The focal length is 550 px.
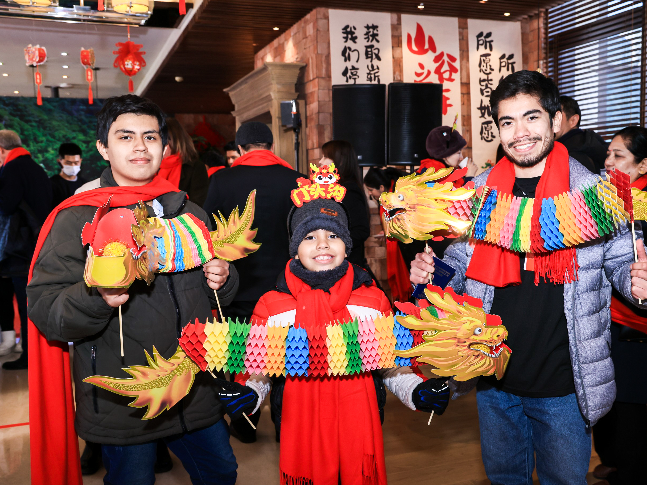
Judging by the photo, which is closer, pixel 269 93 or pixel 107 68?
pixel 269 93

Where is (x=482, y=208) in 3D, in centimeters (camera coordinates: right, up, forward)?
(43, 9, 148)

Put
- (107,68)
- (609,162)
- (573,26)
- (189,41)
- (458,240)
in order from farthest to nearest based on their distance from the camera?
(107,68) > (189,41) > (573,26) > (609,162) > (458,240)

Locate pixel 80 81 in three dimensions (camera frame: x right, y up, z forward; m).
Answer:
(-4.86, 3.22, 11.24)

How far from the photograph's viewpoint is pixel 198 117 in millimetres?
13259

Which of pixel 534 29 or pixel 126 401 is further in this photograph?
pixel 534 29

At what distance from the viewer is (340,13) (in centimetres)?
561

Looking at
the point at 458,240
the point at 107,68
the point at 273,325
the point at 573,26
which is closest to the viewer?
the point at 273,325

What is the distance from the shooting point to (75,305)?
1.35 m

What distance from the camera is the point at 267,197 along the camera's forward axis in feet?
8.76

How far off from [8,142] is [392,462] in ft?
11.9

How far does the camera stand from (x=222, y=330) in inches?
51.5

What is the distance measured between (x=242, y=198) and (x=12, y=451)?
1836 millimetres

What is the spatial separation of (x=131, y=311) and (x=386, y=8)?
5.01m

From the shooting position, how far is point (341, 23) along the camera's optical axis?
5.62 m

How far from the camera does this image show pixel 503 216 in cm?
145

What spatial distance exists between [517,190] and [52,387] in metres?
1.50

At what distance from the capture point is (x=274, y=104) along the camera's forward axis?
6.14 metres

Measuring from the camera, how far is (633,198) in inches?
55.1

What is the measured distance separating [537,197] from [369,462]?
85 centimetres

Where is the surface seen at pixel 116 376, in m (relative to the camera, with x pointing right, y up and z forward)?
(-0.56, -0.36, 1.51)

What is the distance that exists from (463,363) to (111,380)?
784 mm

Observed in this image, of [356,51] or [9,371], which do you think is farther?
[356,51]
